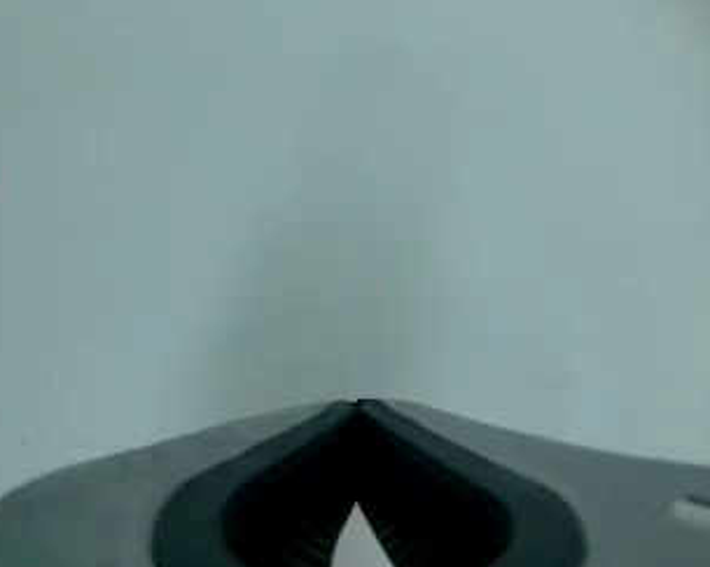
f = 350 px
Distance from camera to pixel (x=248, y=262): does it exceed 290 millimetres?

Yes

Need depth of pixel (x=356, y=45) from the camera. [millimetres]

400 millimetres

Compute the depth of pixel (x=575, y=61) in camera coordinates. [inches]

18.3 inches

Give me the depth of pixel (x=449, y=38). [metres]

0.424 metres

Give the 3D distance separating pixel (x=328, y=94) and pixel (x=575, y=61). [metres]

0.439 metres

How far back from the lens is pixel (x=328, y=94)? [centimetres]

39.3 centimetres

